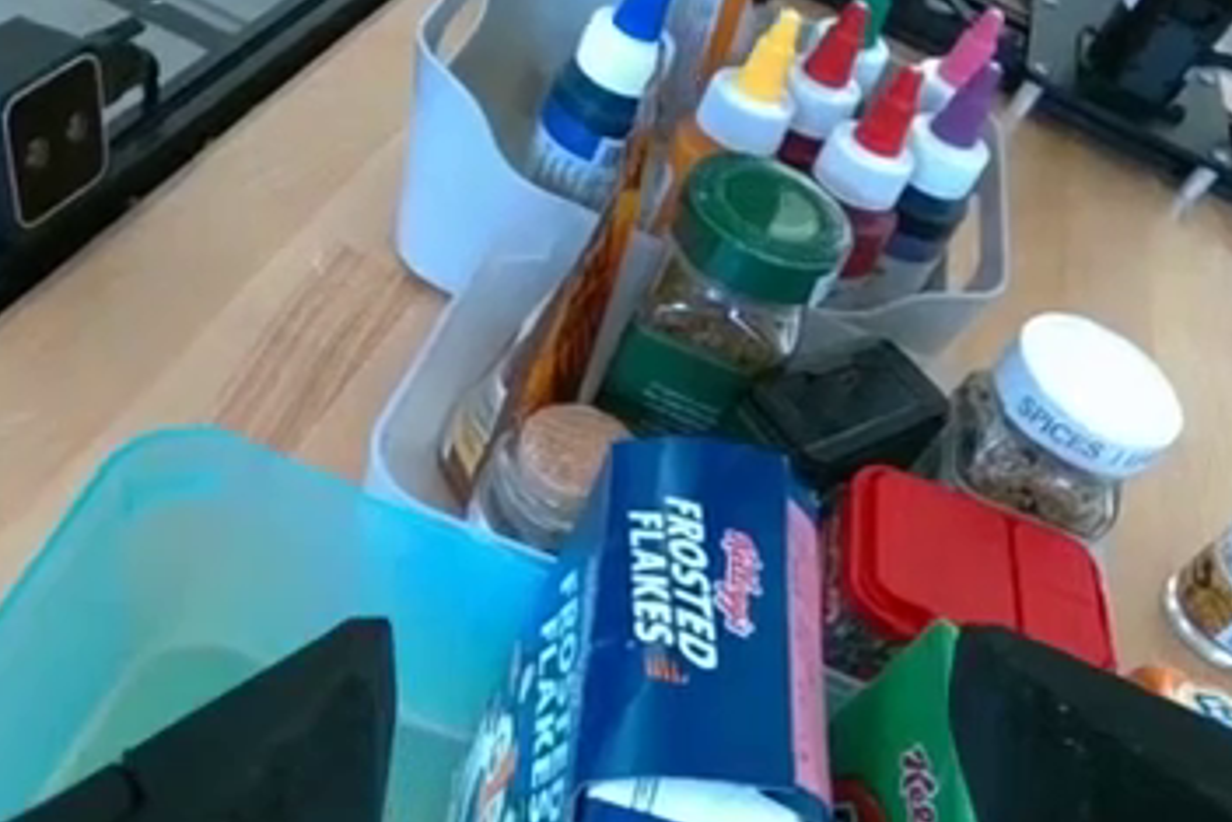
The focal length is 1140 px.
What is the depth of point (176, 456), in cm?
23.6
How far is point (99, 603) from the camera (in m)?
0.243
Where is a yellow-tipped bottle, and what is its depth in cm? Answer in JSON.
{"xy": [743, 113], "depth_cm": 33.3}
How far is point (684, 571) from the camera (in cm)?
16.7
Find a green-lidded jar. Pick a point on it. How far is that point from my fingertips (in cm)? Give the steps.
Where the fingertips would meet: pixel (690, 672), depth ≈ 10.9 cm
Green-lidded jar: pixel (761, 236), depth ≈ 27.3 cm
Forward = object depth - fingertip depth = 27.3 - 10.9 = 16.4 cm
Right of the fingertips ≈ 3.3 cm
Down from the fingertips ≈ -7.7 cm
Distance = √(forward² + right² + down²) = √(16.4² + 3.3² + (-7.7)²) = 18.4 cm
